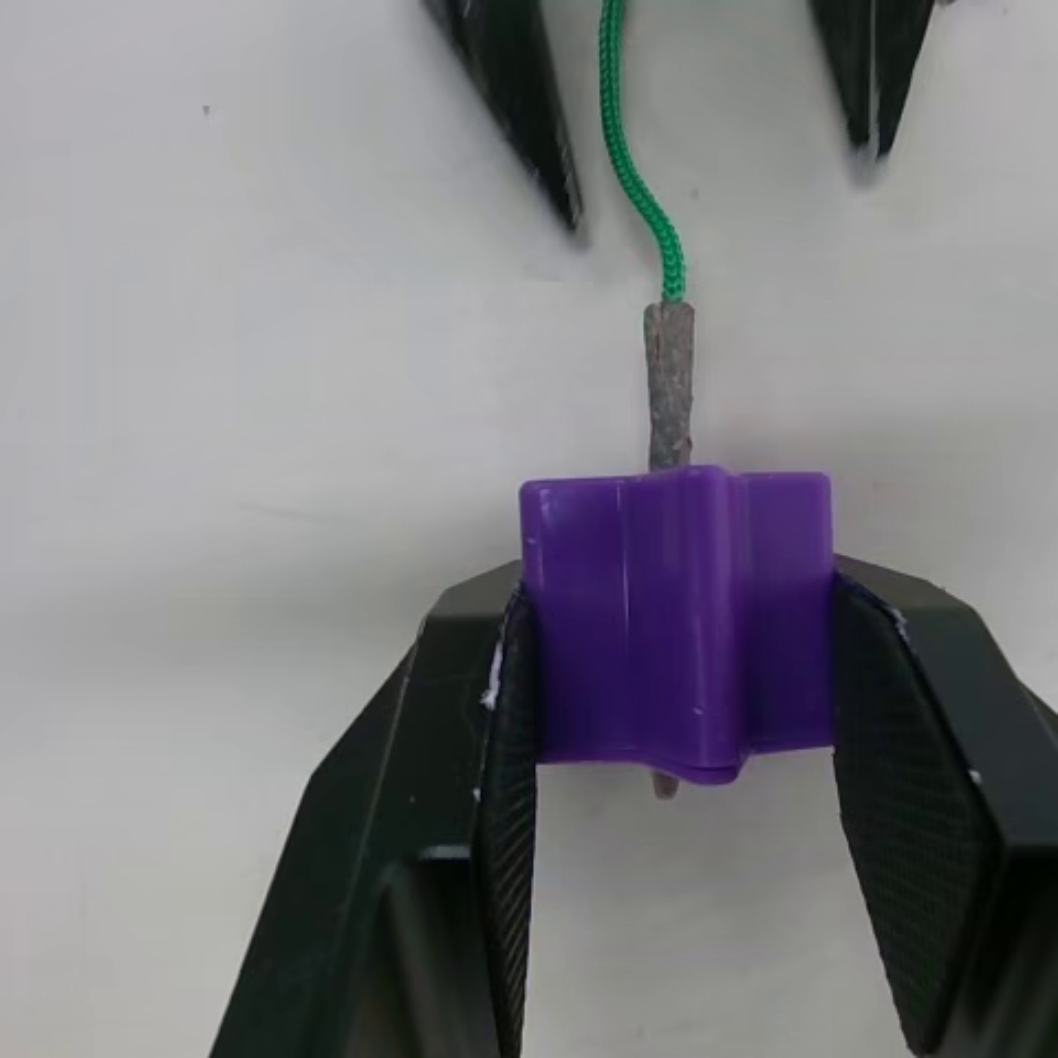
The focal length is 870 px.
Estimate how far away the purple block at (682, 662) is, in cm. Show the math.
Physical size ≈ 2.9 cm
Edges: (674, 468), (687, 779)
Apparent size = √((687 − 674)² + (779 − 468)²) = 311 px
Depth = focal length × physical size / apparent size = 870 × 2.9 / 311 = 8.1 cm
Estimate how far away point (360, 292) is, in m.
0.106
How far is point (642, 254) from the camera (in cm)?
10.6
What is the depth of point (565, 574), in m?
0.086
